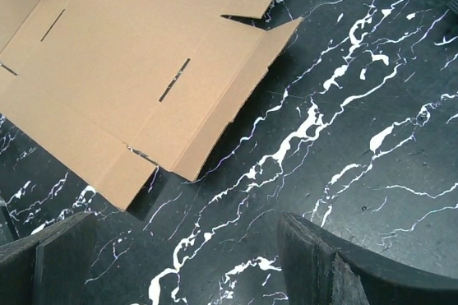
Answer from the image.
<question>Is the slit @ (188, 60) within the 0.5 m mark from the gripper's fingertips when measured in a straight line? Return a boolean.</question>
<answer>True</answer>
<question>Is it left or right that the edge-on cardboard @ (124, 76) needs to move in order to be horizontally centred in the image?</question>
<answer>right</answer>
